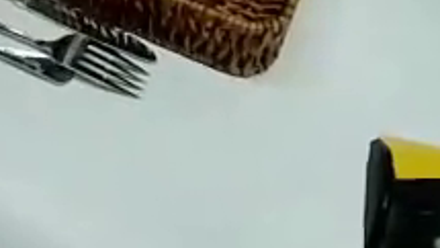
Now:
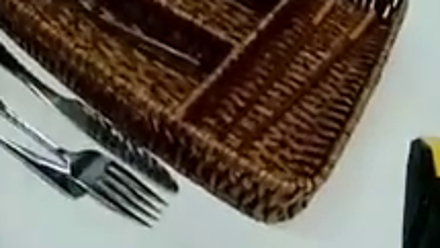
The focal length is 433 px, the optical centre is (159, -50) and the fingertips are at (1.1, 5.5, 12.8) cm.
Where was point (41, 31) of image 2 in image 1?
out of view
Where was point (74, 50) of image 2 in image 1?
out of view
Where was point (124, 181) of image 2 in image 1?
[104, 57]
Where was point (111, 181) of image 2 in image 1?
[92, 59]
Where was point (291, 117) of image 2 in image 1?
out of view
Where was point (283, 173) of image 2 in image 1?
[249, 20]
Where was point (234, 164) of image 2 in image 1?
[203, 16]
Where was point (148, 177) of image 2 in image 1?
[126, 51]
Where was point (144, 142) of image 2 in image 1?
[116, 21]
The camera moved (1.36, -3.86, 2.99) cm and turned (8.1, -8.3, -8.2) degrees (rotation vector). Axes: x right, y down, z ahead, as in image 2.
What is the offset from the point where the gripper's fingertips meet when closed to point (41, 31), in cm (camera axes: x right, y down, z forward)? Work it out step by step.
In image 1: out of view, so can't triangulate
Depth by eye ~ 31.3 cm
Right of the camera ~ -8.9 cm
Down from the camera ~ 6.1 cm
From the fingertips = (right, down, depth) - fingertips = (-8.9, 6.1, 31.3) - (1.1, 5.5, 12.8) = (-10.0, 0.6, 18.5) cm
Between the fingers? no
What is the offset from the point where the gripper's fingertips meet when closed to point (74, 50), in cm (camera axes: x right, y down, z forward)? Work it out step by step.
In image 1: out of view, so can't triangulate
Depth by eye ~ 29.2 cm
Right of the camera ~ -5.9 cm
Down from the camera ~ 6.9 cm
From the fingertips = (right, down, depth) - fingertips = (-5.9, 6.9, 29.2) - (1.1, 5.5, 12.8) = (-7.0, 1.4, 16.4) cm
Between the fingers? no
